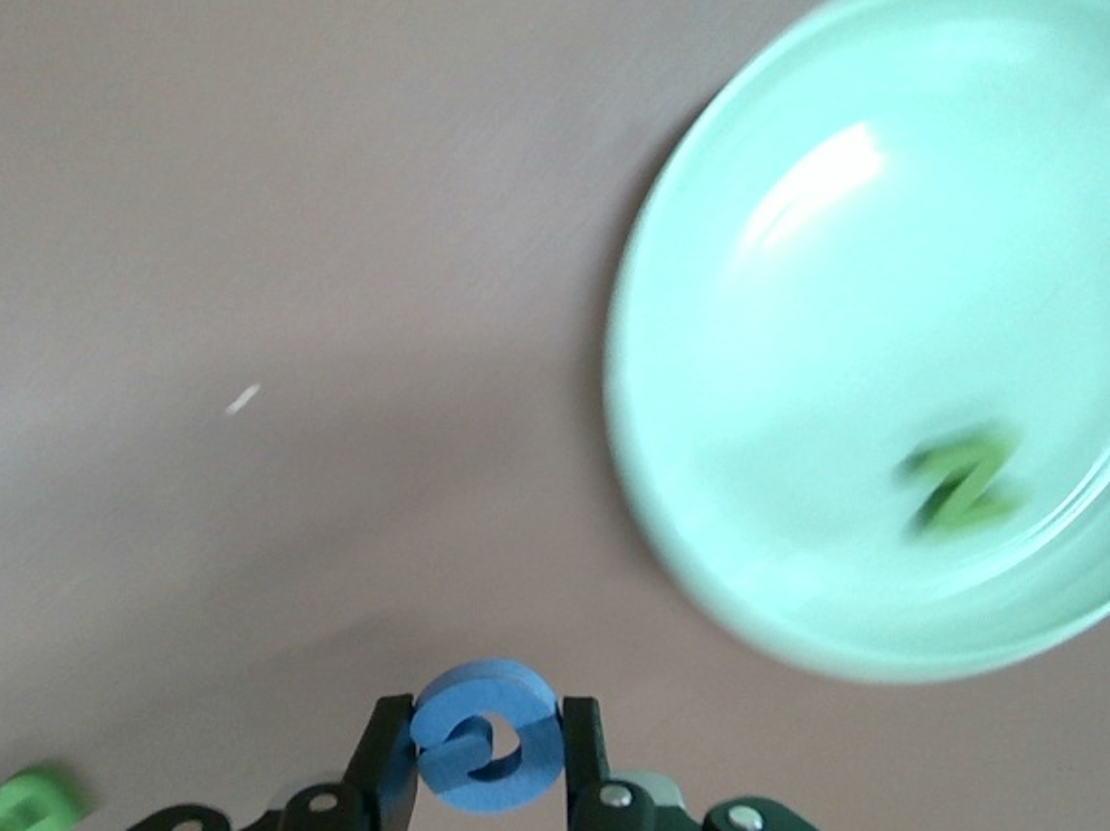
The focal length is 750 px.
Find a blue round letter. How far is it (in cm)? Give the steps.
Pixel: (483, 735)
Endpoints: (468, 663), (509, 810)
Size in pixels = sqrt((509 - 468)^2 + (810 - 663)^2) = 153 px
Real size: about 3.2 cm
Depth = focal length * real size / size in pixels = 750 * 3.2 / 153 = 15.7 cm
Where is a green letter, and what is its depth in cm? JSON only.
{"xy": [962, 481], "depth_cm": 23.7}
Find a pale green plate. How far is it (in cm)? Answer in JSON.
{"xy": [822, 387], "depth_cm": 23.2}
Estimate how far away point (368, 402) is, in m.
0.228
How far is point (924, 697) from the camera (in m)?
0.263
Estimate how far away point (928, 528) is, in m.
0.243
